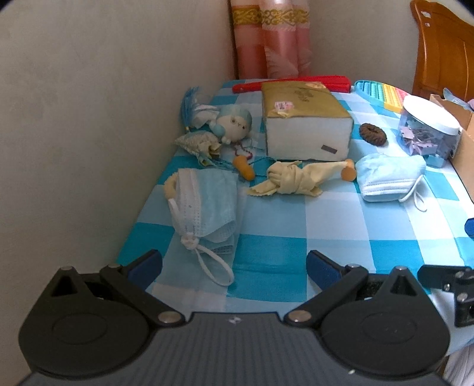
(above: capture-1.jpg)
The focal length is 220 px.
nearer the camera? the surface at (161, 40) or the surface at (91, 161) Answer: surface at (91, 161)
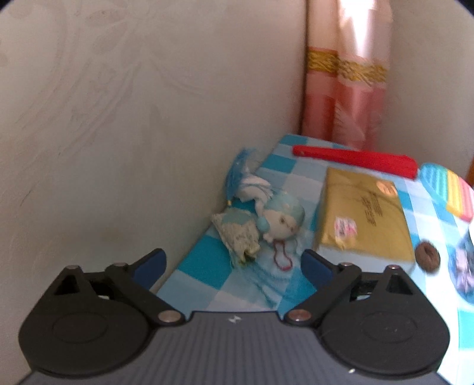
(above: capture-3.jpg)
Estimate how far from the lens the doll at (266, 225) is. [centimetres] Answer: 22.8
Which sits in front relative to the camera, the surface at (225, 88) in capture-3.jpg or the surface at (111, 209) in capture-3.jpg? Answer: surface at (111, 209) in capture-3.jpg
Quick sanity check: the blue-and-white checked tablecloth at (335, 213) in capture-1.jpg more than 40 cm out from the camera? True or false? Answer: False
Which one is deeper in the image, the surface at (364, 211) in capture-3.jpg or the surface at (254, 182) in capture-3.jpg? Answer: surface at (254, 182) in capture-3.jpg
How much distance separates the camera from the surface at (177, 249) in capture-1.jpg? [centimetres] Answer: 17.7
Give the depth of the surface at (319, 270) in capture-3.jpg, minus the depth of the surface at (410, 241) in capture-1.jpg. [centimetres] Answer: -4.6
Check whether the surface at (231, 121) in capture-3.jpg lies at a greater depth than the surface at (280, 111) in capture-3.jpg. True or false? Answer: False
